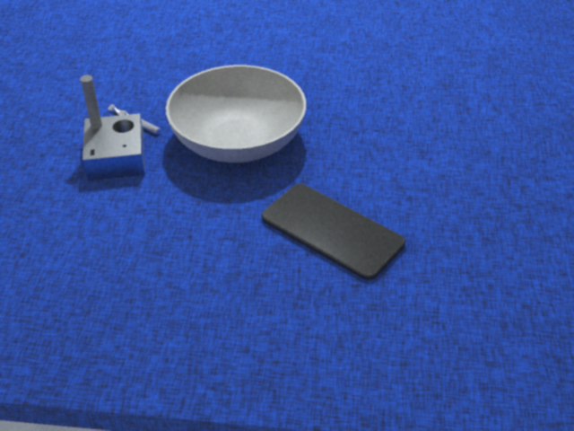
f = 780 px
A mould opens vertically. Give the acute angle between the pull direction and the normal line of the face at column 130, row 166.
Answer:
90°.
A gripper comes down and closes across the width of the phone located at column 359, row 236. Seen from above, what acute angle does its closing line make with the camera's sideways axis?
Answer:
51°.
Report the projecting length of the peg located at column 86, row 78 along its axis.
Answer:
7 centimetres.
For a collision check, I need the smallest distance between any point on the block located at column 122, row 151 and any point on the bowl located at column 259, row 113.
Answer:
4 centimetres.
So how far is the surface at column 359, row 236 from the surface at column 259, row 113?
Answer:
24 centimetres.
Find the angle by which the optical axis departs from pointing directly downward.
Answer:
46°.
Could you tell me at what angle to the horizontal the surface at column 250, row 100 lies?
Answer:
40°.
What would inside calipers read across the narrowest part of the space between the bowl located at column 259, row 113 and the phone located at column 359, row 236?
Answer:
5 centimetres.
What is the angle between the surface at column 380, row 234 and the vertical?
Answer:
90°.
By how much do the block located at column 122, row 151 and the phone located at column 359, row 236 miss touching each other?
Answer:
16 centimetres.
